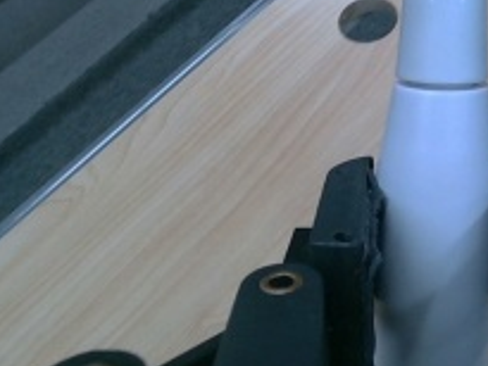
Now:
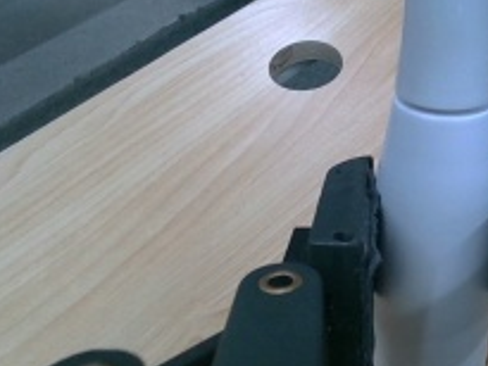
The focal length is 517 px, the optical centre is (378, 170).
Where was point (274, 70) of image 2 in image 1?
[343, 24]
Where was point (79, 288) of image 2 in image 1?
[227, 205]
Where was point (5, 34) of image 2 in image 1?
out of view
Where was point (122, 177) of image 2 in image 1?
[240, 123]
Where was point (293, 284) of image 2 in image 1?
on the gripper
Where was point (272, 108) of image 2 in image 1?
[344, 60]
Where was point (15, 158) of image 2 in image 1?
[160, 113]
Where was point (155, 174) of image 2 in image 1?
[264, 119]
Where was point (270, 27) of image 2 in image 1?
out of view
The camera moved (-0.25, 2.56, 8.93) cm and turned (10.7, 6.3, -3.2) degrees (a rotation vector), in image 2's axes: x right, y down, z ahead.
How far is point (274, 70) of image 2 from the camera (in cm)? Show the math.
Same point in image 1: (343, 24)
Lens distortion: small
With the camera's turn undone = (343, 24) rotated by (-10.7, -6.3, 3.2) degrees = (293, 120)
Parallax in y = 120 - 70 = 50 px
Pixels from centre = 120 - 170 = -50 px
Depth = (focal length * move down - pixels from centre * move ahead) / parallax = (517 * 2.56 - (-50) * 8.93) / 50 = (1323.52 - (-446.5)) / 50 = 1770.02 / 50 = 35.4 cm
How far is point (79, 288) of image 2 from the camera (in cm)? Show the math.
Same point in image 1: (227, 205)
Lens distortion: small
With the camera's turn undone = (227, 205) rotated by (-10.7, -6.3, 3.2) degrees = (153, 297)
Parallax in x = 153 - 79 = 74 px
Pixels from centre = 153 - 378 = -225 px
Depth = (focal length * move right - pixels from centre * move ahead) / parallax = (517 * (-0.25) - (-225) * 8.93) / 74 = (-129.25 - (-2009.25)) / 74 = 1880 / 74 = 25.4 cm
